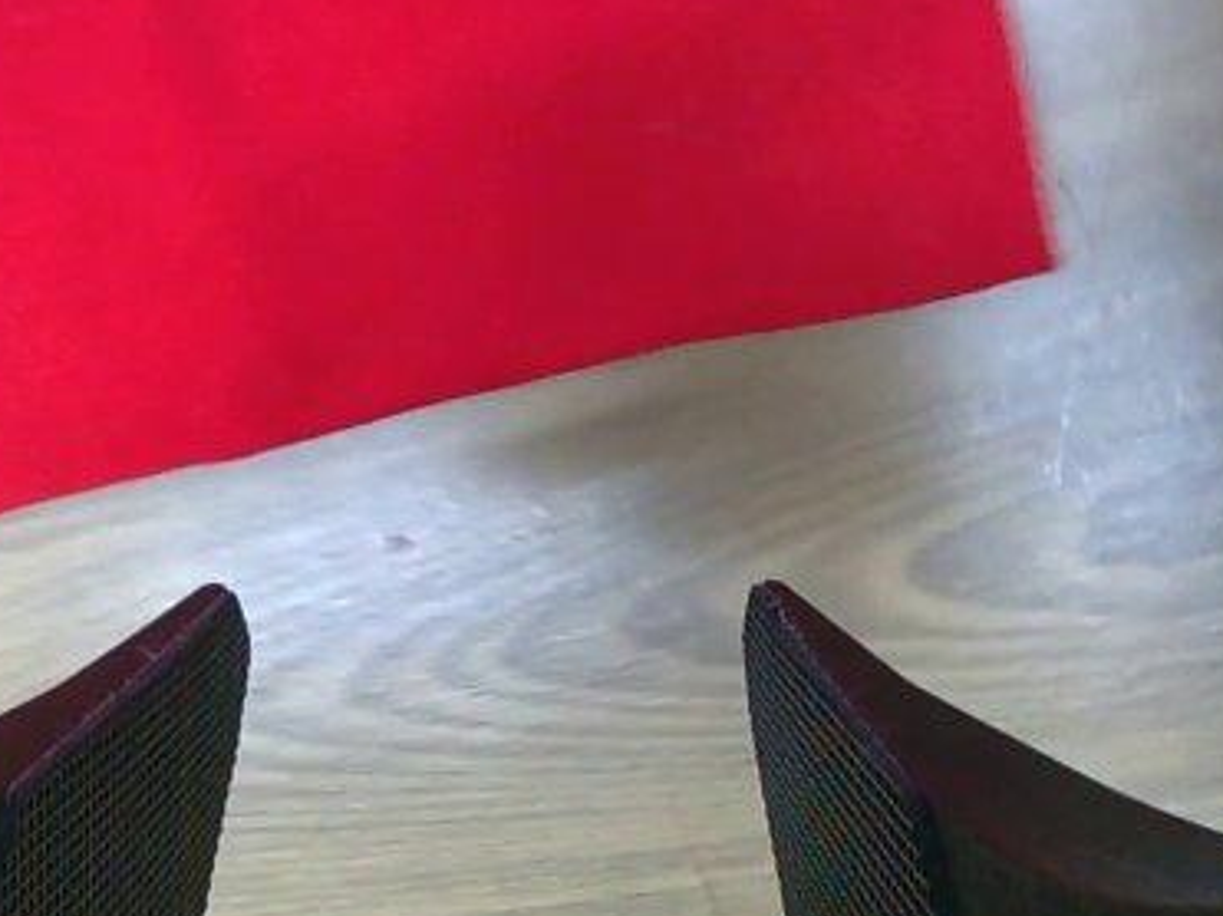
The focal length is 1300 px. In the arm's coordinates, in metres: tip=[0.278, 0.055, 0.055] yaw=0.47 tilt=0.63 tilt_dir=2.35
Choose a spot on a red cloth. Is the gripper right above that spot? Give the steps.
Red cloth: at (44, 74)
Where the gripper would land: (559, 500)
Offset right in the picture ≈ -0.074 m
Offset up in the picture ≈ 0.061 m
Picture right, in the arm's axes = (cos(yaw), sin(yaw)) = (cos(0.47), sin(0.47)) = (0.892, 0.453)
Picture up, in the arm's axes = (-sin(yaw), cos(yaw)) = (-0.453, 0.892)
Move = offset right × picture right + offset up × picture up = -0.074 × (0.892, 0.453) + 0.061 × (-0.453, 0.892) = (-0.094, 0.021) m
Target = tip + move = (0.278, 0.055) + (-0.094, 0.021) = (0.184, 0.076) m
Distance to move = √((-0.094)² + 0.021²) = 0.096 m
Lined up (within 0.02 m)? 0.096 ≥ 0.02, so no
